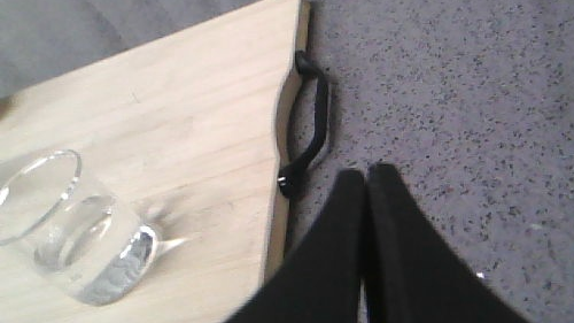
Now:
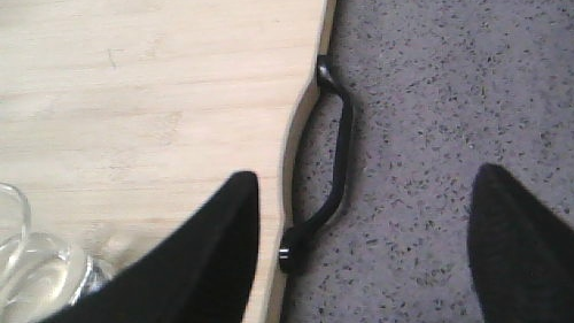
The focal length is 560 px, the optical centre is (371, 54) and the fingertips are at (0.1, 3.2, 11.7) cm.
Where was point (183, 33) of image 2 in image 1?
[189, 66]
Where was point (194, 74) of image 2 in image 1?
[200, 89]
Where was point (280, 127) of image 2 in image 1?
[270, 102]
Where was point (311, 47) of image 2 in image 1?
[289, 46]
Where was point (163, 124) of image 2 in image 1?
[181, 127]
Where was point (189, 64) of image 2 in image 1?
[196, 84]
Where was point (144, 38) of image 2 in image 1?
[159, 78]
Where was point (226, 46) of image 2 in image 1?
[223, 64]
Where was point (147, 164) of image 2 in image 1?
[171, 154]
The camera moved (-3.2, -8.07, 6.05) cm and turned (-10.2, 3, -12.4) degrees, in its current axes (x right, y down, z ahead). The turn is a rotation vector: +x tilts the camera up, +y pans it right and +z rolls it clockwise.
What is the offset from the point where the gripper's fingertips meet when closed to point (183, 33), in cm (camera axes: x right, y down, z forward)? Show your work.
In image 1: (189, 66)
Lens distortion: small
Without the rotation = (189, 66) rotated by (10.2, -3, 12.4) degrees = (165, -79)
Shift in y = -79 − 33 = -112 px
Pixels from centre = -79 − 54 = -133 px
Depth = (focal length × move down − pixels from centre × move ahead) ÷ shift = (560 × (-8.07) − (-133) × 6.05) ÷ (-112) = (-4519.2 − (-804.65)) ÷ (-112) = -3714.55 ÷ (-112) = 33.2 cm
Right of the camera = (x − centre x) × depth ÷ focal length = (183 − 371) × 33.2 ÷ 560 = -11.1 cm
Down from the camera = (y − centre y) × depth ÷ focal length = (33 − 54) × 33.2 ÷ 560 = -1.2 cm
Offset = (right, down, depth) − fingertips = (-11.1, -1.2, 33.2) − (0.1, 3.2, 11.7) = (-11.2, -4.4, 21.5) cm
Between the fingers? no
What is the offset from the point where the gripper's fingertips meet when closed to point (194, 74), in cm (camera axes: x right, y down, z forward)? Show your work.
In image 1: (200, 89)
Lens distortion: small
Without the rotation = (200, 89) rotated by (10.2, -3, 12.4) degrees = (173, -53)
Shift in y = -53 − 74 = -127 px
Pixels from centre = -53 − 54 = -107 px
Depth = (focal length × move down − pixels from centre × move ahead) ÷ shift = (560 × (-8.07) − (-107) × 6.05) ÷ (-127) = (-4519.2 − (-647.35)) ÷ (-127) = -3871.85 ÷ (-127) = 30.5 cm
Right of the camera = (x − centre x) × depth ÷ focal length = (194 − 371) × 30.5 ÷ 560 = -9.6 cm
Down from the camera = (y − centre y) × depth ÷ focal length = (74 − 54) × 30.5 ÷ 560 = 1.1 cm
Offset = (right, down, depth) − fingertips = (-9.6, 1.1, 30.5) − (0.1, 3.2, 11.7) = (-9.7, -2.1, 18.8) cm
Between the fingers? no
